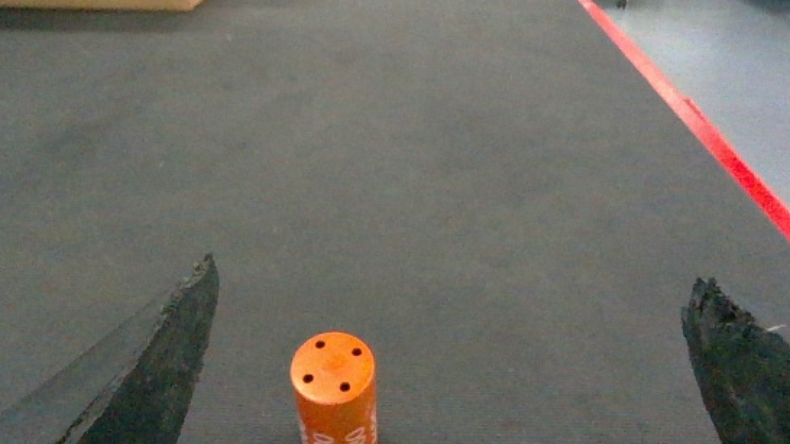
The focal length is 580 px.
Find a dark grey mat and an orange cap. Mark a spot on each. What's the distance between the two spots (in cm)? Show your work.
Dark grey mat: pixel (387, 129), depth ≈ 71.2 cm
Orange cap: pixel (336, 405), depth ≈ 29.3 cm
Gap across the image ≈ 16.2 cm
Depth gap = 71.2 - 29.3 = 41.9 cm
Distance = √(gap across the image² + depth gap²) = √(16.2² + 41.9²) = 44.9 cm
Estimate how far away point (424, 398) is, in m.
0.382
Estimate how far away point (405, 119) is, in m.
0.736
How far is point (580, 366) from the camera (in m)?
0.405
